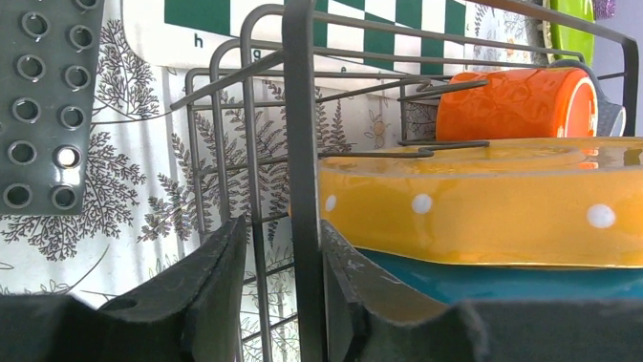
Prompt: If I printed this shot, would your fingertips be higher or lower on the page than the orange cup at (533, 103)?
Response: The fingertips are lower in the shot.

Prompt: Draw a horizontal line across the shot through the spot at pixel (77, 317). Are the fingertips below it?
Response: No.

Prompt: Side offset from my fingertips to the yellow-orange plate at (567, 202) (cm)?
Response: 8.6 cm to the right, roughly.

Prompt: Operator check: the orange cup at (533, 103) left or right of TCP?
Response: My answer: right.

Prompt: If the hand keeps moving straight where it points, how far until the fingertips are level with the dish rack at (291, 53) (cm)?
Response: Still 1.7 cm.

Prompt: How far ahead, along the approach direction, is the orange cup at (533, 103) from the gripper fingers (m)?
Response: The orange cup at (533, 103): 0.133 m.

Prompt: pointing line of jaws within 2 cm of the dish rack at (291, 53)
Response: No.

